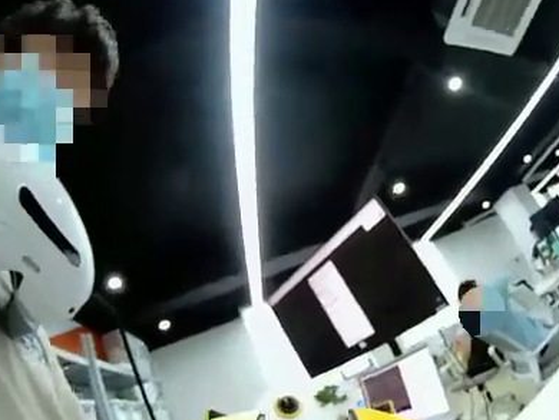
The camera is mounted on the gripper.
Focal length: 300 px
point (205, 139) camera range (m) ... 2.30
point (301, 317) distance from lens (m) ... 1.01
depth offset point (331, 222) relative to point (463, 371) (m) ... 1.80
depth of point (374, 78) (m) ... 2.26
farther item, point (132, 242) vs point (208, 98) ... point (132, 242)
